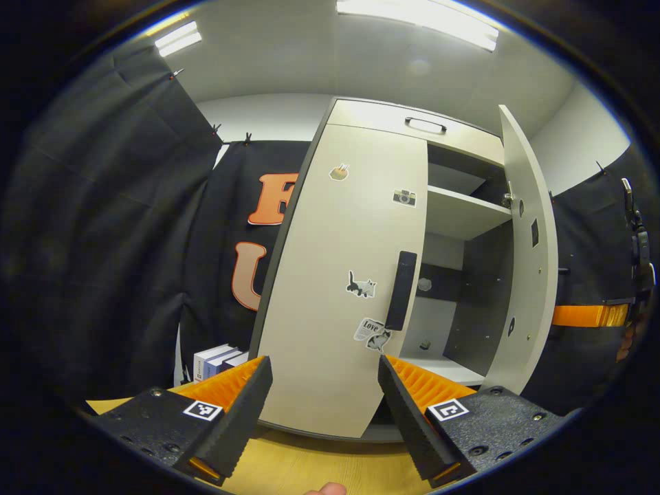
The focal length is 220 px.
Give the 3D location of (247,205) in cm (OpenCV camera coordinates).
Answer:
(-41.8, -24.0, 103.9)

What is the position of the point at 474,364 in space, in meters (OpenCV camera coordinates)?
(0.385, 0.347, 0.410)

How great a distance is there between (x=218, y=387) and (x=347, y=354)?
30.2 centimetres

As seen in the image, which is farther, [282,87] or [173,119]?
[282,87]

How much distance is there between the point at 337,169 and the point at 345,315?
1.087 ft

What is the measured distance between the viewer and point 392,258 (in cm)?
38.2

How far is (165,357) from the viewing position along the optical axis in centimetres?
72.1

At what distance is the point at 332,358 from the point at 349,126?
0.594m

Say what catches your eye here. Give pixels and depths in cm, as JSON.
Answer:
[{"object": "handle", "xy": [425, 124], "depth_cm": 47.4}, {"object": "shelf", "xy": [462, 216], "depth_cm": 49.9}]

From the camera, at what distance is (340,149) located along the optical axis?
0.458 meters

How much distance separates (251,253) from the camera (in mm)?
988

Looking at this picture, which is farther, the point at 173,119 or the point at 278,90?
the point at 278,90

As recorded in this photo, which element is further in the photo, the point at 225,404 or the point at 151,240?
the point at 151,240

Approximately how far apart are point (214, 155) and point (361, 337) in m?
1.256

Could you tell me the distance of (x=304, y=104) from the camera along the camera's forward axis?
5.617ft

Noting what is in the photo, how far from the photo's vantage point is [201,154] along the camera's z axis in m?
0.912

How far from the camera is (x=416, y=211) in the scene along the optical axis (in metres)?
0.402

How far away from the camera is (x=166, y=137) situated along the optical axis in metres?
0.613
